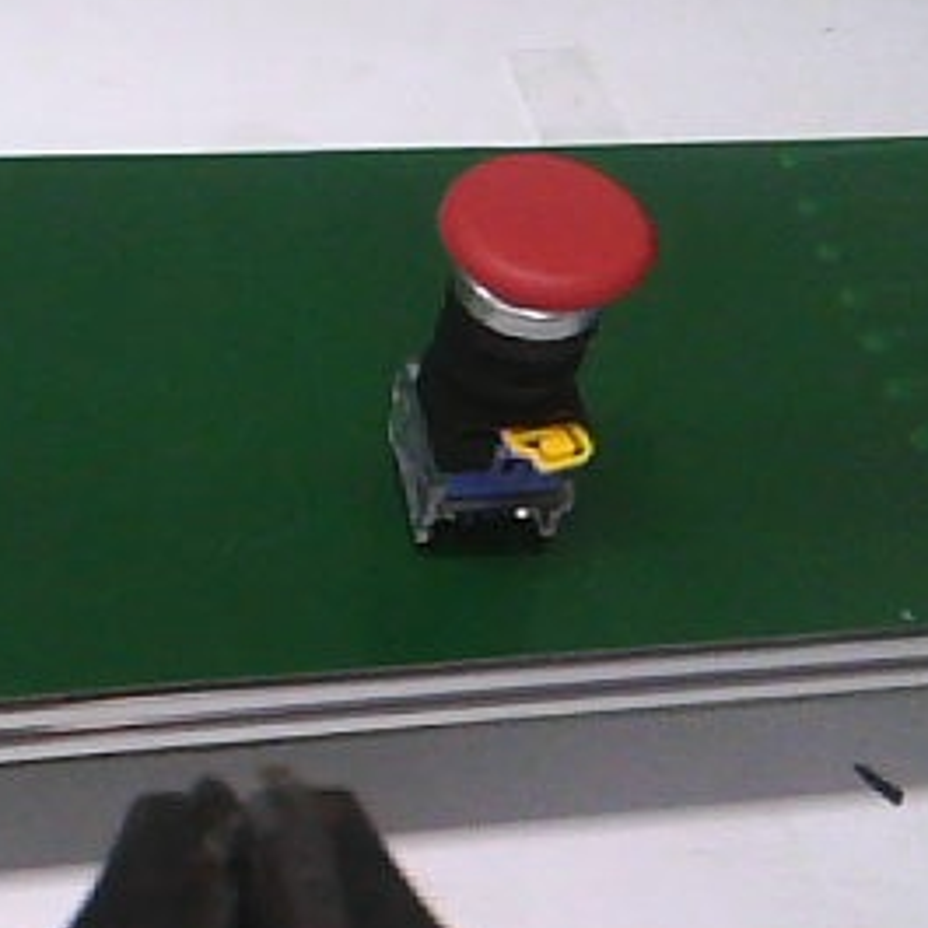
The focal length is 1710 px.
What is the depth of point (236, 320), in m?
0.385
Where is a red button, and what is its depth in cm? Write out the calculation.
Pixel: (544, 229)
Edges: (442, 232), (653, 232)
Size in pixels = 653 - 442 = 211 px
True size ~ 3.7 cm
Depth = focal length * true size / size in pixels = 1710 * 3.7 / 211 = 30.0 cm
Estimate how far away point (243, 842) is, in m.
0.110
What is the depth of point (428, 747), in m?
0.406
